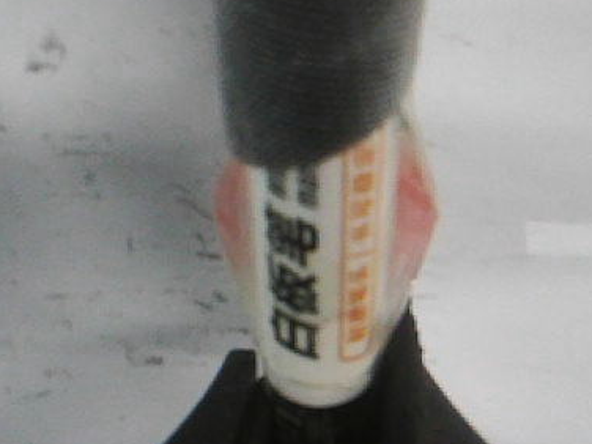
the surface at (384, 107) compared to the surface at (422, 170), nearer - The surface at (384, 107).
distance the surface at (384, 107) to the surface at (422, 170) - 2.3 centimetres.
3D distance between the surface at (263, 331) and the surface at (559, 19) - 6.0 centimetres.
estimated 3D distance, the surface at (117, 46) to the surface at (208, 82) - 1.4 centimetres.
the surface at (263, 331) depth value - 10.2 centimetres.
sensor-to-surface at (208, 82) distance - 11.6 centimetres.
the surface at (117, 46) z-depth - 11.3 centimetres.
